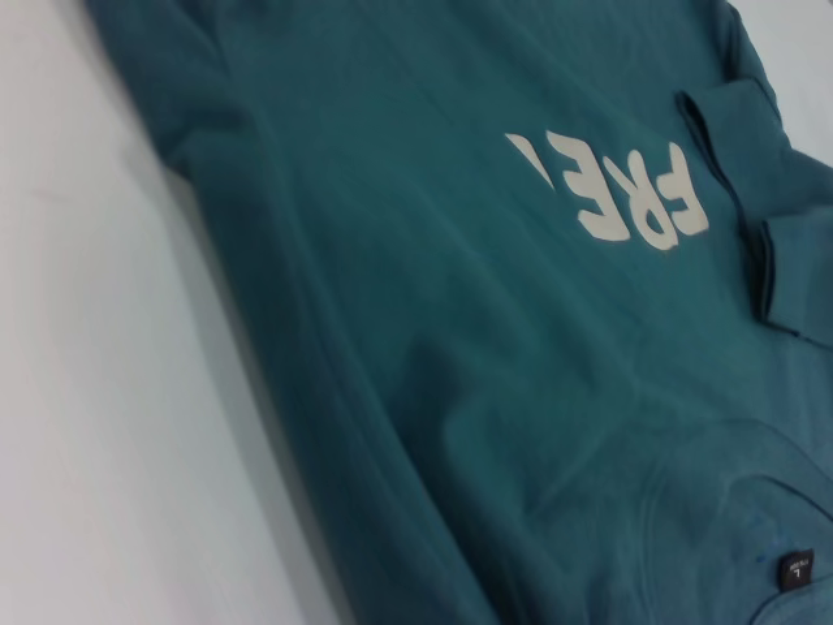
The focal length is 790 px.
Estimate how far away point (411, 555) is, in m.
0.20
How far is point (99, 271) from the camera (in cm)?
19.4
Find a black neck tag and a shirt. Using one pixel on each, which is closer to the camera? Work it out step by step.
Black neck tag: at (794, 570), depth ≈ 31.2 cm
Shirt: at (430, 391), depth ≈ 22.6 cm
Compare the depths: 22.6 < 31.2
Closer: shirt
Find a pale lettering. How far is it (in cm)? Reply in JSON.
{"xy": [609, 227], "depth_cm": 34.4}
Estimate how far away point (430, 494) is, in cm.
21.2
